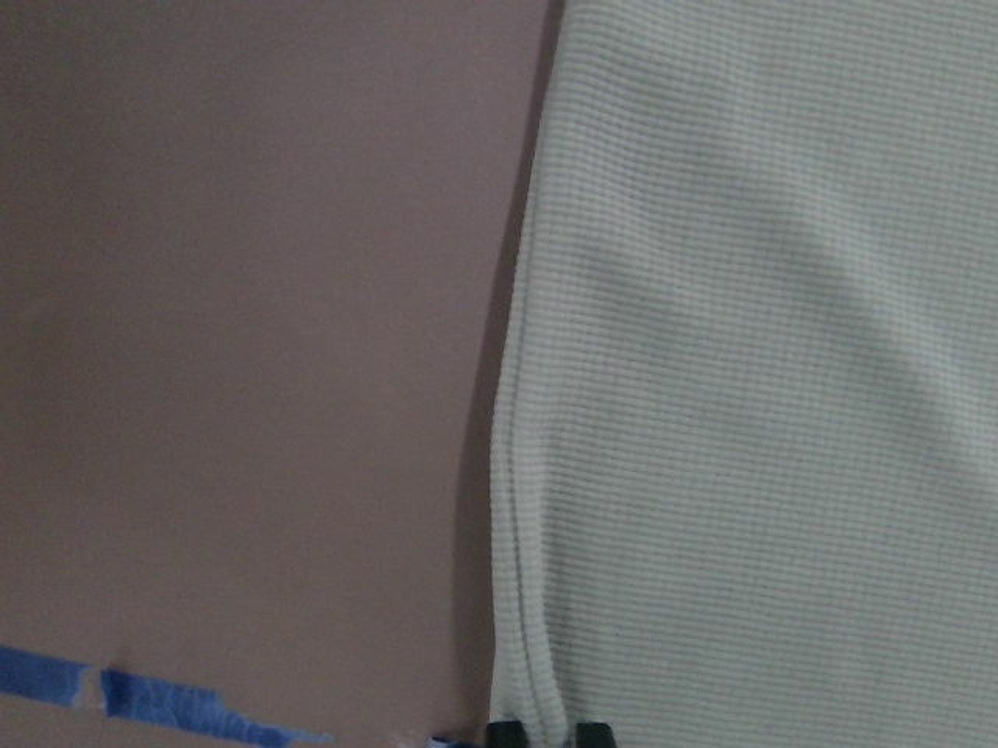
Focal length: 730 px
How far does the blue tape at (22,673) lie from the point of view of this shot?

0.153m

